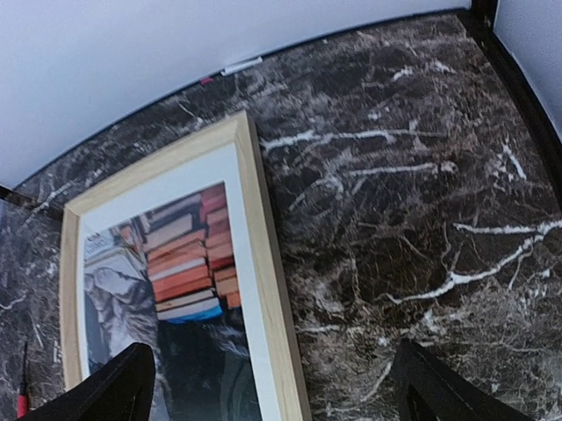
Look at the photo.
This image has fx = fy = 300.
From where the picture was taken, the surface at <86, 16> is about 287mm away.
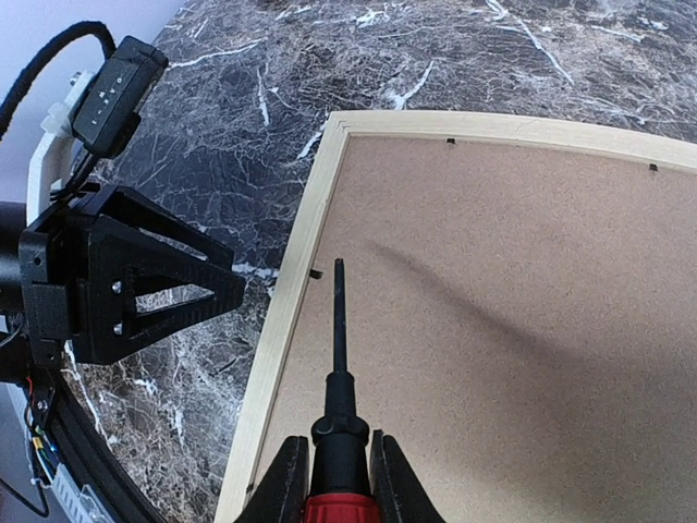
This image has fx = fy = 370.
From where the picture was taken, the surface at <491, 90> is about 226mm away.
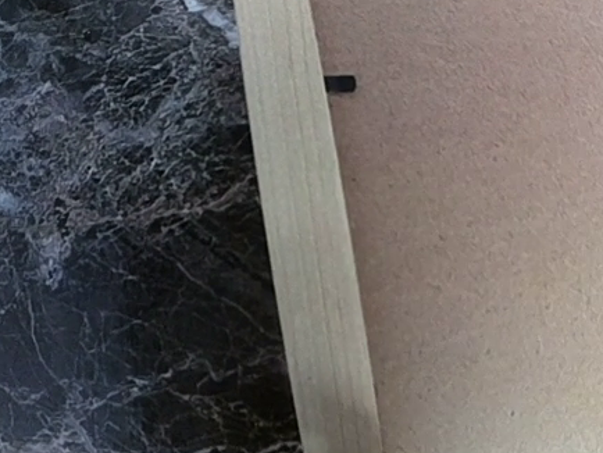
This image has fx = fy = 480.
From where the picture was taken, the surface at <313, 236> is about 105mm away.
